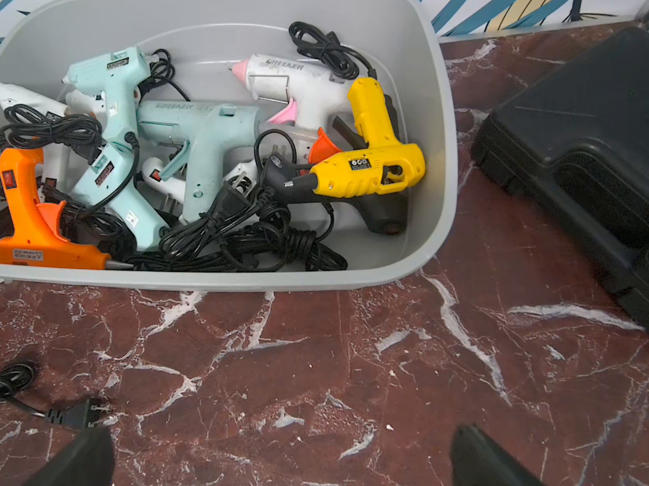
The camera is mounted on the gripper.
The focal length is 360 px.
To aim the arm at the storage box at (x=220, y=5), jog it 0.072 m left and 0.132 m up.
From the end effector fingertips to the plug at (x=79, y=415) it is 0.288 m.
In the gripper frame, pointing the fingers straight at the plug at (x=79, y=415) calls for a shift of 0.173 m left and 0.175 m down.
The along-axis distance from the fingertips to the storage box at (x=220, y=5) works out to 0.424 m.
